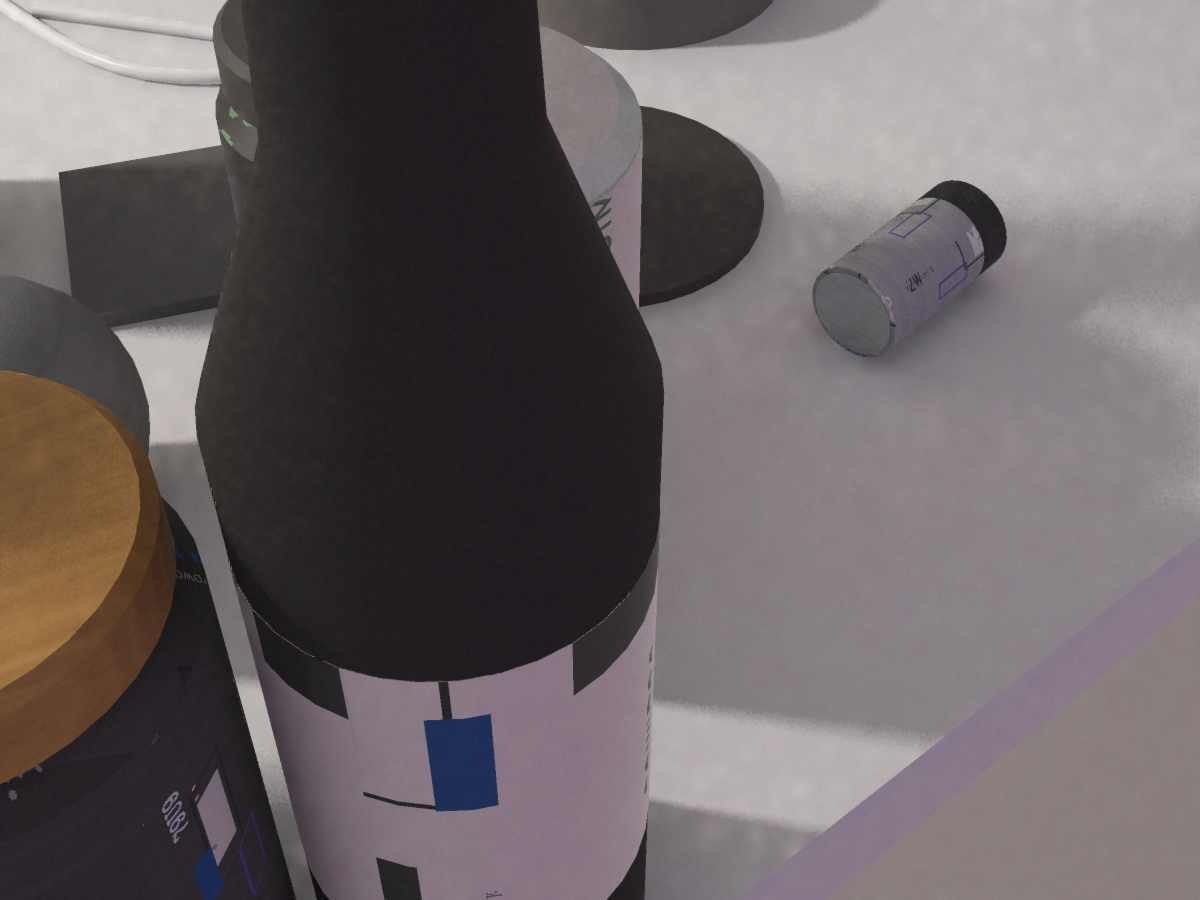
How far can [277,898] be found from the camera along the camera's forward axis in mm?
260

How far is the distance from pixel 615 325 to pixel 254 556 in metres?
0.053

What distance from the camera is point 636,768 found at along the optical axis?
0.249 m

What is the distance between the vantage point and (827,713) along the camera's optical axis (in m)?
0.337

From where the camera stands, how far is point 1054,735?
4.770 feet

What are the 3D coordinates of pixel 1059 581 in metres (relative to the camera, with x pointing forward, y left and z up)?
(0.362, -0.103, -0.030)

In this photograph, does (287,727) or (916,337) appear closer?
(287,727)

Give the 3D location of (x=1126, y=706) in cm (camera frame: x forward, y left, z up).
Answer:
(147.6, -48.3, -23.6)

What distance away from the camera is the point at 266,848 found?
25.2 cm

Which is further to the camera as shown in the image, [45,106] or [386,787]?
[45,106]

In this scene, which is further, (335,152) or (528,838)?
(528,838)

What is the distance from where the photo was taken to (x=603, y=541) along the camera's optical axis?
0.198 m

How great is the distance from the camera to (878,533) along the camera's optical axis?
37.2cm

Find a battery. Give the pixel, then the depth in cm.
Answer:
(909, 268), 40.0 cm

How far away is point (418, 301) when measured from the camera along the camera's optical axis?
172 mm

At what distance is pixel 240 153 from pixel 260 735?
4.75 inches

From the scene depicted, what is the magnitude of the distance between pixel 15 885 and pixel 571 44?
172mm

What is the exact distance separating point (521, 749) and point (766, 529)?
164mm
